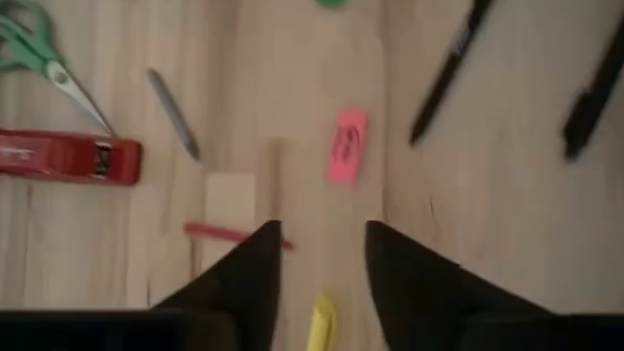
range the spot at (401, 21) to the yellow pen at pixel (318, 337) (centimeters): 22.6
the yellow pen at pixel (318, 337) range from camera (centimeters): 25.6
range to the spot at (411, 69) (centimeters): 26.1
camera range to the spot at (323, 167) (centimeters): 27.1
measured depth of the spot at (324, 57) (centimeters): 27.6
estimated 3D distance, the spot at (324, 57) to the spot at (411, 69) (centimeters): 6.3
